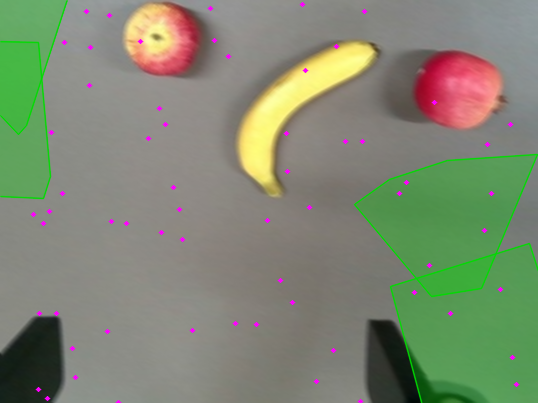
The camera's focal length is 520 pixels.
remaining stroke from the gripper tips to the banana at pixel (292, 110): 372 millimeters
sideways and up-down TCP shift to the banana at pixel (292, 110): 56 millimeters right / 70 millimeters up
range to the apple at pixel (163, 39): 489 millimeters
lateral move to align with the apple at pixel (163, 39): 68 millimeters left
